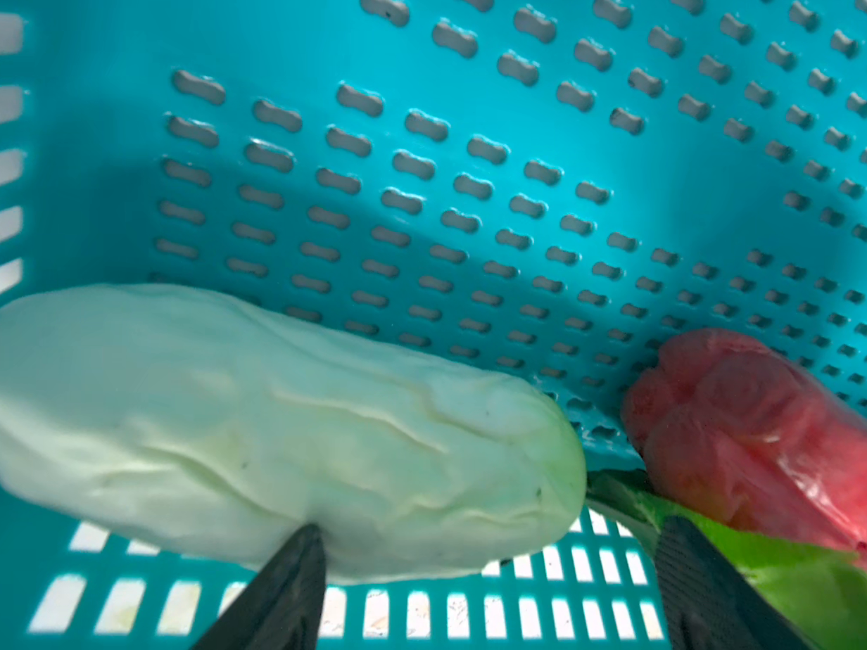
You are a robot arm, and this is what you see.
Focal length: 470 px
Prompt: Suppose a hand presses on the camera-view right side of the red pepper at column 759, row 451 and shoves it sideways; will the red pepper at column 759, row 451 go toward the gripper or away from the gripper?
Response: toward the gripper

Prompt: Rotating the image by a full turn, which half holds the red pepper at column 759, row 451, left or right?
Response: right

